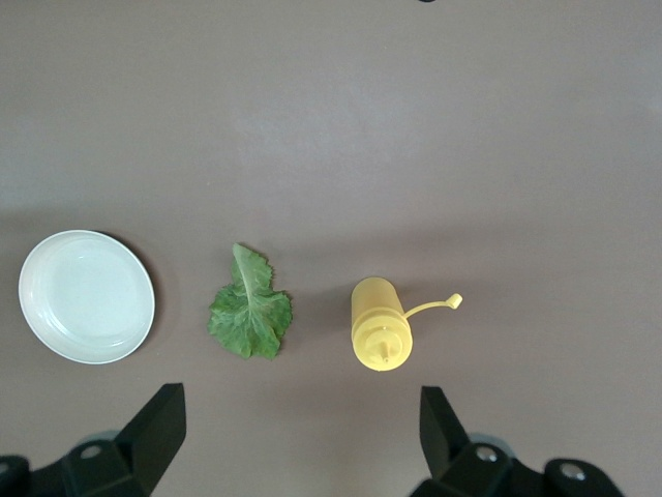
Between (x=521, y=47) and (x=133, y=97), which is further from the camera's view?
(x=133, y=97)

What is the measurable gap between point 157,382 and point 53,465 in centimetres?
56.2

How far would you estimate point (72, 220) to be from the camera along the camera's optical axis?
0.574 metres

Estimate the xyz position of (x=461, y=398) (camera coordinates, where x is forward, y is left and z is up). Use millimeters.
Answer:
(593, -191, -220)

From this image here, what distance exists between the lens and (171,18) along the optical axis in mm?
522

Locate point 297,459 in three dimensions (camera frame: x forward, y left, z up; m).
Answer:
(0.624, 0.057, -0.327)

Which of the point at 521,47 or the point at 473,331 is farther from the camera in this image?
the point at 473,331

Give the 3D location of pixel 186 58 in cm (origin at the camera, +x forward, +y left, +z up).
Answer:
(53.0, 19.6, 25.5)

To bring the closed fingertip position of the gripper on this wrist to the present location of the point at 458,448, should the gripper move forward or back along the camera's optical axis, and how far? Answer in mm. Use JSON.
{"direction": "back", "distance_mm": 51}

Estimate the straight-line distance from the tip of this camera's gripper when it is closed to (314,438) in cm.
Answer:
50.8

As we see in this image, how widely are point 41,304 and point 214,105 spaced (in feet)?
1.278

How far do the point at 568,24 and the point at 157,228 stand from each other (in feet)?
1.992

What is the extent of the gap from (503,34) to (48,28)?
0.600 meters

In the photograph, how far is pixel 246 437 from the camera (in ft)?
2.040

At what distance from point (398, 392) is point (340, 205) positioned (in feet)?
0.956

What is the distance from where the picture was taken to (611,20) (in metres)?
0.496

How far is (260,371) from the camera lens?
602mm

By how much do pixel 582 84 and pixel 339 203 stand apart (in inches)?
13.73

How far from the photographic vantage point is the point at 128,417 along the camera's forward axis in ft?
2.054

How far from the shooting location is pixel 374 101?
1.728 feet

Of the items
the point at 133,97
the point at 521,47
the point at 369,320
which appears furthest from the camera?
the point at 133,97

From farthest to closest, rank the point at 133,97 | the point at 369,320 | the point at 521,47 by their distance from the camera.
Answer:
the point at 133,97 > the point at 521,47 > the point at 369,320

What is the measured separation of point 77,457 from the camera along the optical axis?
0.103 meters

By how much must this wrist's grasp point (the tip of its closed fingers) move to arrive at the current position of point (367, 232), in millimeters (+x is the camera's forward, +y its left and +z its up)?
(394, -58, 84)

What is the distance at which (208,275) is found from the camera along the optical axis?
580 mm

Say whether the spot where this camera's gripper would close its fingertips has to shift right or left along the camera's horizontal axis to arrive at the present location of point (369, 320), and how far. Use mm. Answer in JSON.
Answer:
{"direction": "right", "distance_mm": 48}
